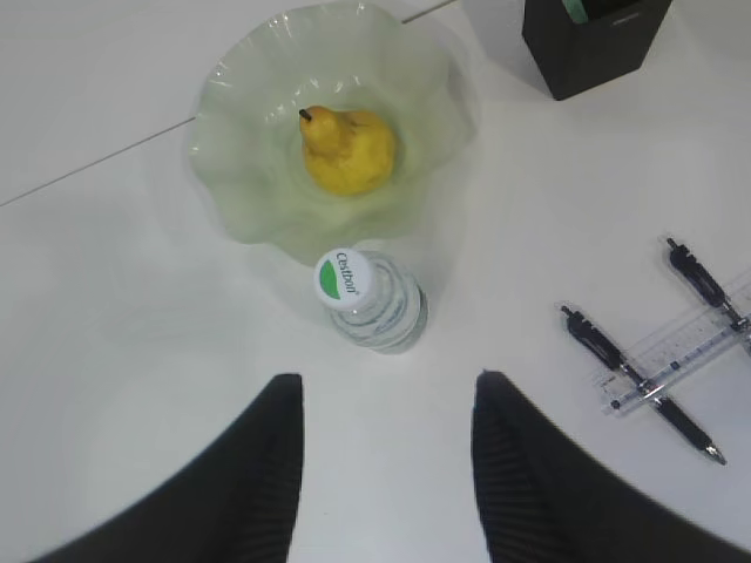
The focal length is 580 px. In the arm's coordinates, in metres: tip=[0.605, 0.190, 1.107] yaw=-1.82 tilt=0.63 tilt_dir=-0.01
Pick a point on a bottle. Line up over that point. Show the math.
Bottle: pixel (374, 302)
Going straight down, the gripper lands at: (454, 410)
Error right in the image ≈ -0.033 m
Error up in the image ≈ 0.054 m
Image right, in the arm's axes = (cos(yaw), sin(yaw)) = (cos(-1.82), sin(-1.82)) = (-0.247, -0.969)
Image up, in the arm's axes = (-sin(yaw), cos(yaw)) = (0.969, -0.247)
Move = error right · image right + error up · image up = -0.033 · (-0.247, -0.969) + 0.054 · (0.969, -0.247) = (0.060, 0.019) m
Goal = tip + move = (0.605, 0.190) + (0.060, 0.019) = (0.665, 0.209) m
Distance to move = √(0.060² + 0.019²) = 0.063 m
Lined up already (within 0.02 m)? 0.063 ≥ 0.02, so no
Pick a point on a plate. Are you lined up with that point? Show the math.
Plate: pixel (235, 177)
Going straight down, the gripper lands at: (454, 410)
Error right in the image ≈ -0.174 m
Error up in the image ≈ 0.183 m
Image right, in the arm's axes = (cos(yaw), sin(yaw)) = (cos(-1.82), sin(-1.82)) = (-0.247, -0.969)
Image up, in the arm's axes = (-sin(yaw), cos(yaw)) = (0.969, -0.247)
Move = error right · image right + error up · image up = -0.174 · (-0.247, -0.969) + 0.183 · (0.969, -0.247) = (0.220, 0.123) m
Goal = tip + move = (0.605, 0.190) + (0.220, 0.123) = (0.825, 0.313) m
Distance to move = √(0.220² + 0.123²) = 0.252 m
Lined up (within 0.02 m)? 0.252 ≥ 0.02, so no
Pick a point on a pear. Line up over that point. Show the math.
Pear: pixel (347, 150)
Going straight down, the gripper lands at: (454, 410)
Error right in the image ≈ -0.072 m
Error up in the image ≈ 0.185 m
Image right, in the arm's axes = (cos(yaw), sin(yaw)) = (cos(-1.82), sin(-1.82)) = (-0.247, -0.969)
Image up, in the arm's axes = (-sin(yaw), cos(yaw)) = (0.969, -0.247)
Move = error right · image right + error up · image up = -0.072 · (-0.247, -0.969) + 0.185 · (0.969, -0.247) = (0.197, 0.024) m
Goal = tip + move = (0.605, 0.190) + (0.197, 0.024) = (0.802, 0.214) m
Distance to move = √(0.197² + 0.024²) = 0.198 m
Lined up already (within 0.02 m)? 0.198 ≥ 0.02, so no
